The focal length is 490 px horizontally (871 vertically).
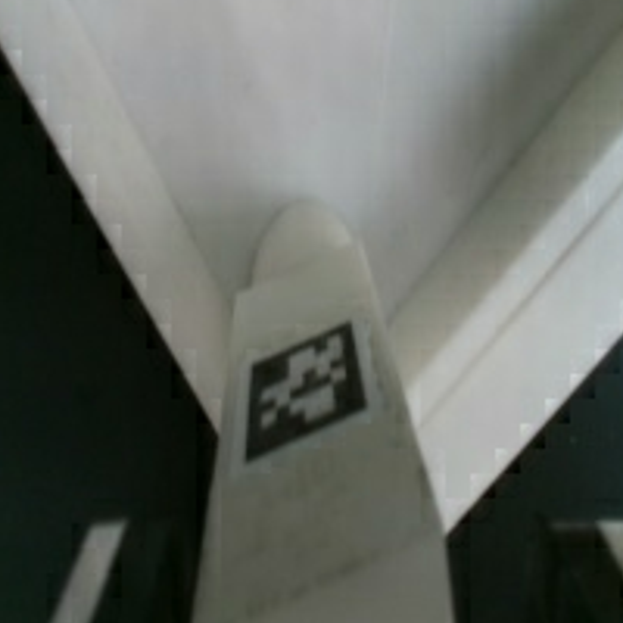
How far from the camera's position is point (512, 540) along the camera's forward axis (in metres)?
0.17

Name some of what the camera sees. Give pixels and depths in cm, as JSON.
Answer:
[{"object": "tagged leg", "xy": [303, 418], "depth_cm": 8.3}]

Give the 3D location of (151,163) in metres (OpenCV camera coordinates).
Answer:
(-0.044, -0.023, 0.135)

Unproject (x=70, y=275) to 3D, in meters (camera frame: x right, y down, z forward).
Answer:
(-0.069, -0.006, 0.143)

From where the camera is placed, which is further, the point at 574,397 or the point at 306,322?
the point at 574,397

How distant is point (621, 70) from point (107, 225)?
130 mm

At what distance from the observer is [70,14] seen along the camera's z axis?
123mm

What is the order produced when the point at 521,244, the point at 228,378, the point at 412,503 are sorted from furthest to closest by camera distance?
1. the point at 521,244
2. the point at 228,378
3. the point at 412,503

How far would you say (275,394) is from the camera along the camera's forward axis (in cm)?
8.9

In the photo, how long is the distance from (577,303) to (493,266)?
21 millimetres

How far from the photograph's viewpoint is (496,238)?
131 mm

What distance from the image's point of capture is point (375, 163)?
0.14m

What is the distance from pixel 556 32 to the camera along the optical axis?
13.4 centimetres

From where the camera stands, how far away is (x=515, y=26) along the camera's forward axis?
133 mm

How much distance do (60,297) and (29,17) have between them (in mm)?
53

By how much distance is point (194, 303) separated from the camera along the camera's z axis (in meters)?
0.13

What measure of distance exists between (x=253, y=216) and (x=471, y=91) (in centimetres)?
6.5

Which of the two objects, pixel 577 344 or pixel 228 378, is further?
pixel 577 344
